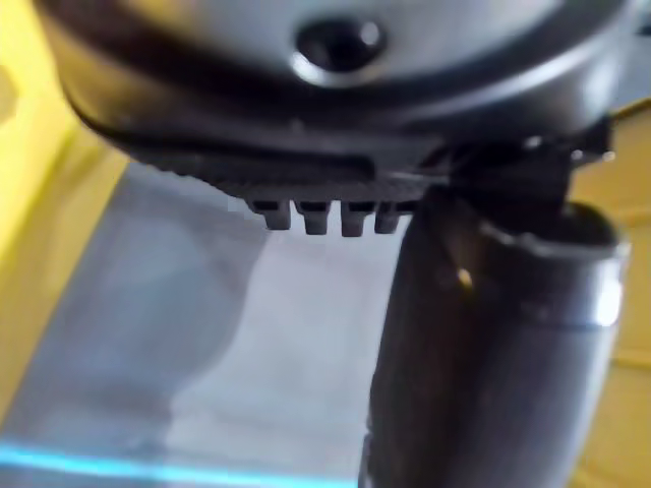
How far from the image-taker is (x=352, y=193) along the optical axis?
0.230ft

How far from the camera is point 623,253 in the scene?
42 mm

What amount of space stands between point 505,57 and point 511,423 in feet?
0.18

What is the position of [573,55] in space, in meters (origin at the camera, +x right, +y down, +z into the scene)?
(0.031, -0.027, 0.040)

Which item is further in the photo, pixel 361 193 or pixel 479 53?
pixel 361 193

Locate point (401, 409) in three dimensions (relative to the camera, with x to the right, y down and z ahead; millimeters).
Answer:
(12, 30, 61)

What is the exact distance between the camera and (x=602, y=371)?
45 mm

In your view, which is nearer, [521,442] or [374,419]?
[521,442]

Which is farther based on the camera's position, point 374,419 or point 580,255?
point 374,419

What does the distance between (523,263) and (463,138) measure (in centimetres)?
2.1

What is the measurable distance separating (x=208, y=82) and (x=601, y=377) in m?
0.07

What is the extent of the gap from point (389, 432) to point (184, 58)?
7.8cm

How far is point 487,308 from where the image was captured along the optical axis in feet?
0.15

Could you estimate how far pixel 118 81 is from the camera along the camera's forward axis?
47mm

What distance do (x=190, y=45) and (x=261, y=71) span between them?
0.01m

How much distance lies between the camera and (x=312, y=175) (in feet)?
0.20

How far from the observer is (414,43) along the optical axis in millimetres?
45

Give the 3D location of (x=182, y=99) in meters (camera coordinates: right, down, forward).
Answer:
(-0.025, -0.026, 0.049)

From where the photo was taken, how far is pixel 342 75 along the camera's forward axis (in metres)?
0.05

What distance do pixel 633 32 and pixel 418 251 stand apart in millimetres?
41

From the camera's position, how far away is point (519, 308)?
43mm
